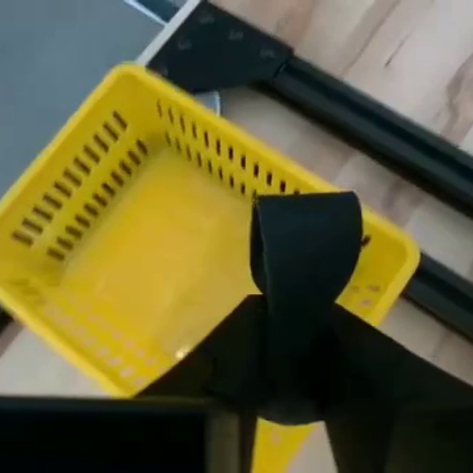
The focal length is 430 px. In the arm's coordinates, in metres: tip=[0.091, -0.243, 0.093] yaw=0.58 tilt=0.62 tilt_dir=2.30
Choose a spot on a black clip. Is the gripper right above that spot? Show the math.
Black clip: at (304, 251)
Spot straight below the gripper: (286, 310)
Error right in the picture ≈ 0.004 m
Error up in the picture ≈ 0.007 m
Picture right, in the arm's axes = (cos(yaw), sin(yaw)) = (cos(0.58), sin(0.58)) = (0.836, 0.548)
Picture up, in the arm's axes = (-sin(yaw), cos(yaw)) = (-0.548, 0.836)
Move = error right × picture right + error up × picture up = 0.004 × (0.836, 0.548) + 0.007 × (-0.548, 0.836) = (0.000, 0.008) m
New position = tip + move = (0.091, -0.243) + (0.000, 0.008) = (0.091, -0.235) m
Distance to move = √(0.000² + 0.008²) = 0.008 m
Lined up (within 0.02 m)? 0.008 < 0.02, so yes
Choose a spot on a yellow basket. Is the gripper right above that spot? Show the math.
Yellow basket: at (155, 251)
Spot straight below the gripper: (286, 310)
Error right in the picture ≈ -0.069 m
Error up in the picture ≈ 0.039 m
Picture right, in the arm's axes = (cos(yaw), sin(yaw)) = (cos(0.58), sin(0.58)) = (0.836, 0.548)
Picture up, in the arm's axes = (-sin(yaw), cos(yaw)) = (-0.548, 0.836)
Move = error right × picture right + error up × picture up = -0.069 × (0.836, 0.548) + 0.039 × (-0.548, 0.836) = (-0.079, -0.005) m
New position = tip + move = (0.091, -0.243) + (-0.079, -0.005) = (0.012, -0.248) m
Distance to move = √((-0.079)² + (-0.005)²) = 0.079 m
Lined up (within 0.02 m)? 0.079 ≥ 0.02, so no
